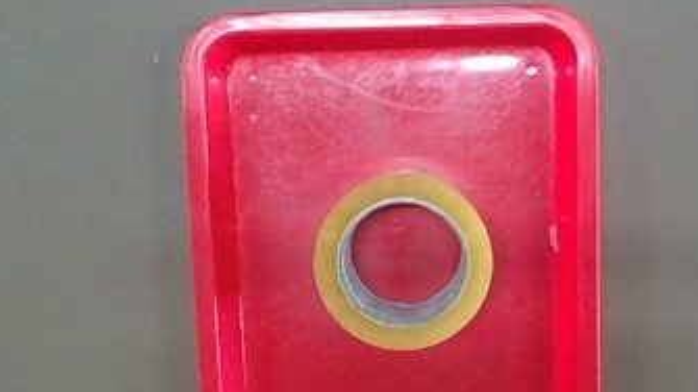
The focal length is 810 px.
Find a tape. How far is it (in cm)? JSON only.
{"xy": [401, 326], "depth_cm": 50.8}
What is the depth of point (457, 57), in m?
0.54
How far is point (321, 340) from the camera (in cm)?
56.3
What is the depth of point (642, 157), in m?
0.55
